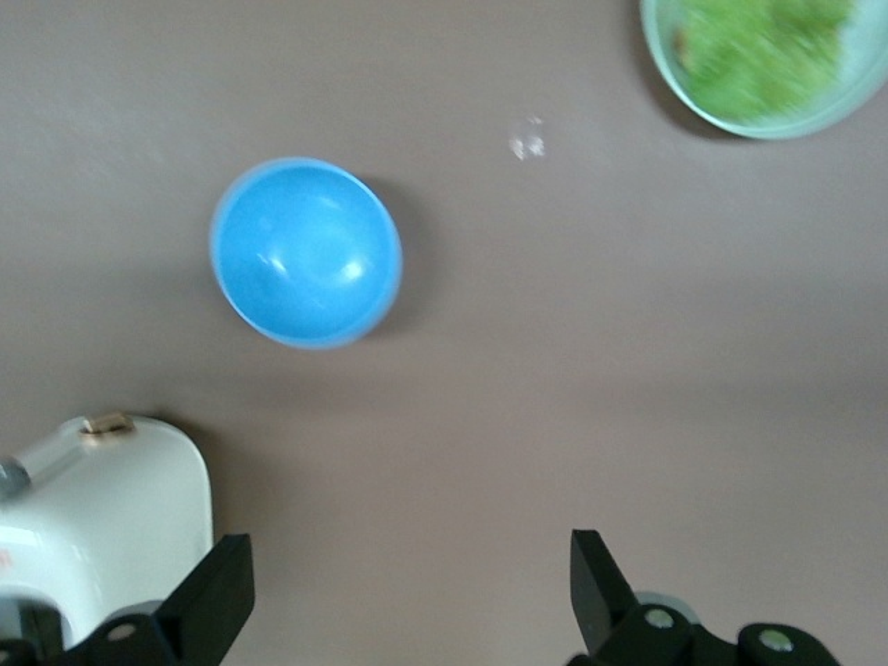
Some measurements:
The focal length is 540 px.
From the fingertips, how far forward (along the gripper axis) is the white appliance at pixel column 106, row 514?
about 7.2 inches

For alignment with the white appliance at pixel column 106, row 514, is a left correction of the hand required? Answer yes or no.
yes

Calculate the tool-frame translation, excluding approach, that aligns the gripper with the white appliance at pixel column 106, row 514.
8.5 inches to the left and 2.8 inches down

